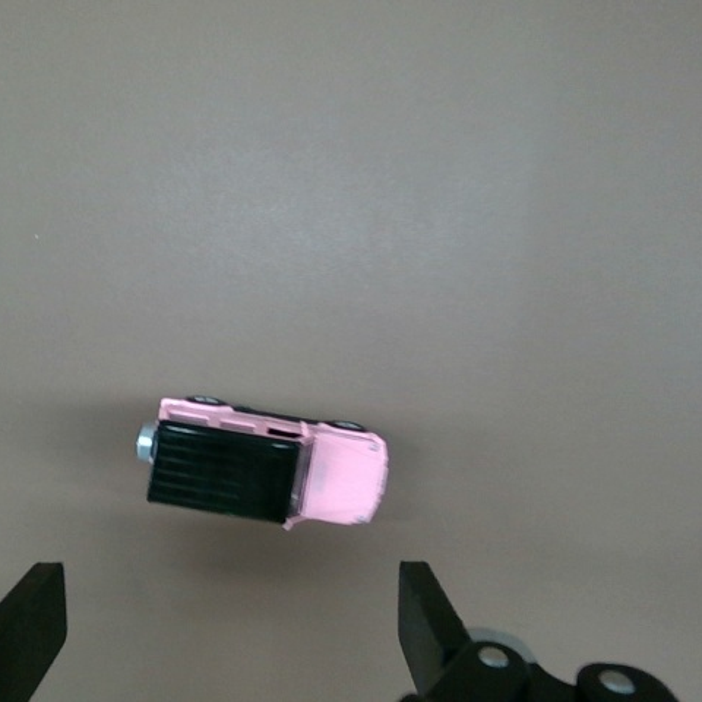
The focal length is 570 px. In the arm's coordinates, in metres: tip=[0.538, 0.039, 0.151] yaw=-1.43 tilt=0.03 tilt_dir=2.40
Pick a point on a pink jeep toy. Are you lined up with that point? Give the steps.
Pink jeep toy: pixel (224, 459)
Going straight down, the gripper lands at: (253, 460)
Error right in the image ~ -0.014 m
Error up in the image ~ 0.001 m
Image right, in the arm's axes = (cos(yaw), sin(yaw)) = (cos(-1.43), sin(-1.43)) = (0.140, -0.990)
Image up, in the arm's axes = (-sin(yaw), cos(yaw)) = (0.990, 0.140)
Move = error right * image right + error up * image up = -0.014 * (0.140, -0.990) + 0.001 * (0.990, 0.140) = (-0.001, 0.014) m
Goal = tip + move = (0.538, 0.039) + (-0.001, 0.014) = (0.537, 0.053) m
Distance to move = sqrt((-0.001)**2 + 0.014**2) = 0.014 m
Lined up (within 0.02 m)? 0.014 < 0.02, so yes
